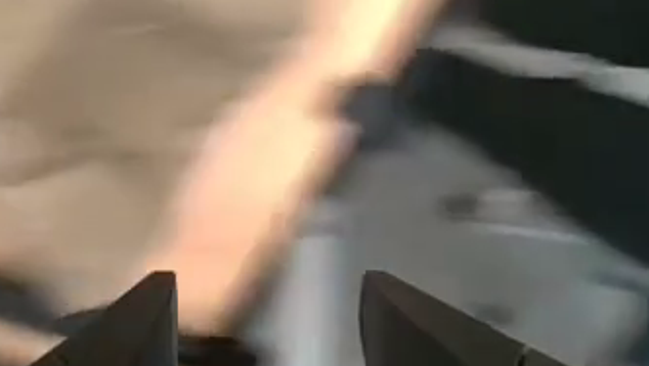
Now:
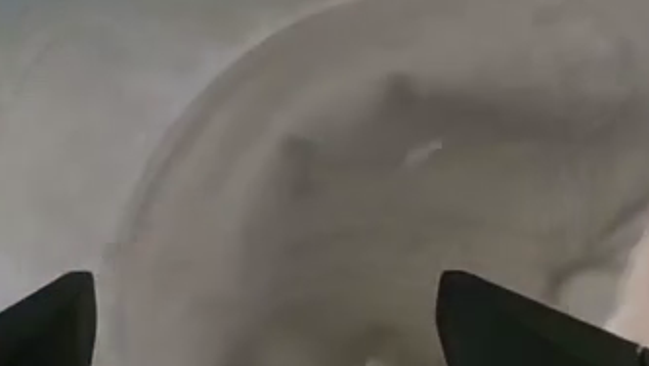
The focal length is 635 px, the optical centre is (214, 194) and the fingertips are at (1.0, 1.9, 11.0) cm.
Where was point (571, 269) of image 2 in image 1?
[189, 122]
